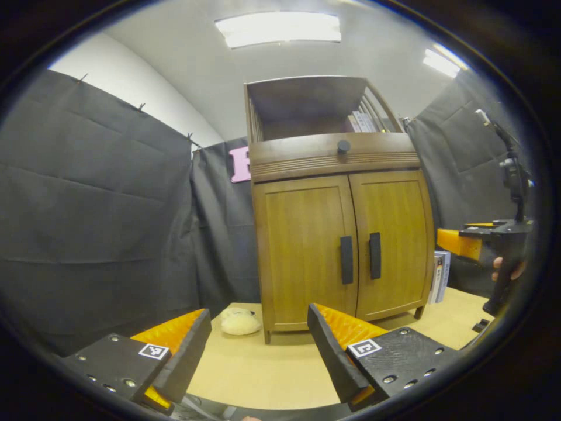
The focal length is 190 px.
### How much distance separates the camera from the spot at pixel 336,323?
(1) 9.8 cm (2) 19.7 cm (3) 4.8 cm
1

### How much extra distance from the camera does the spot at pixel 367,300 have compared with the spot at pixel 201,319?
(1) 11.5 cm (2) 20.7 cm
2

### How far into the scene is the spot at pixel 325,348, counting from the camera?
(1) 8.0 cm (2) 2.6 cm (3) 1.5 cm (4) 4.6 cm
1

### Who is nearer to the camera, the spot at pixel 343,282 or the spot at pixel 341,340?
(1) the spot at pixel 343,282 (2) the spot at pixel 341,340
2

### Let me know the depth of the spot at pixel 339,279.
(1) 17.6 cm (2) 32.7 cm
2

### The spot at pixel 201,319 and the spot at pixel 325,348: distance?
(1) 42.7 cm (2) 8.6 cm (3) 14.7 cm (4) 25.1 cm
2

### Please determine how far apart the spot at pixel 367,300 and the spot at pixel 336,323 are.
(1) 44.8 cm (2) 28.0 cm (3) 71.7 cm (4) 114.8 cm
2

